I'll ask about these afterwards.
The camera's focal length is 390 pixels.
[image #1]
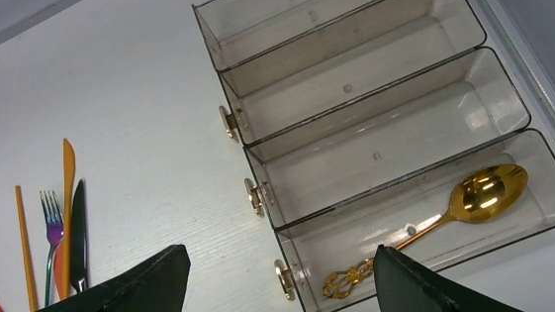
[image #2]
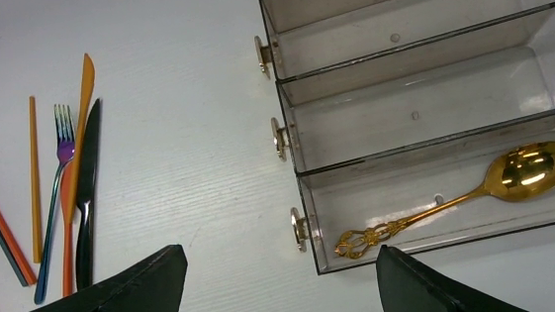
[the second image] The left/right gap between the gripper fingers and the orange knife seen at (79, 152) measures 21.4 cm to the left.
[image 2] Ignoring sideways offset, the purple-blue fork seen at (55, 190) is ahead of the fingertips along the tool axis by 19.5 cm.
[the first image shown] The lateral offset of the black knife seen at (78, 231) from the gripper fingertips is 22.3 cm to the left.
